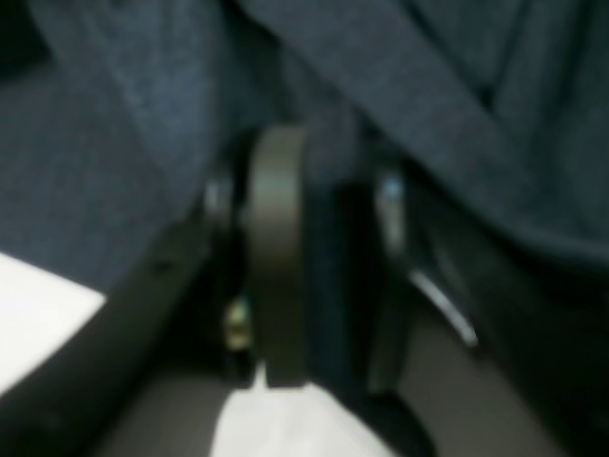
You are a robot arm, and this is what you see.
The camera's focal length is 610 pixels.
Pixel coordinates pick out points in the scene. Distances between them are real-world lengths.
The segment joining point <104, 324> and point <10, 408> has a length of 1.5 centimetres.
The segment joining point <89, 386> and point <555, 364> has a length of 4.8 centimetres.
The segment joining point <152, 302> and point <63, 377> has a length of 1.5 centimetres.
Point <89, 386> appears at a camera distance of 6.3 centimetres.
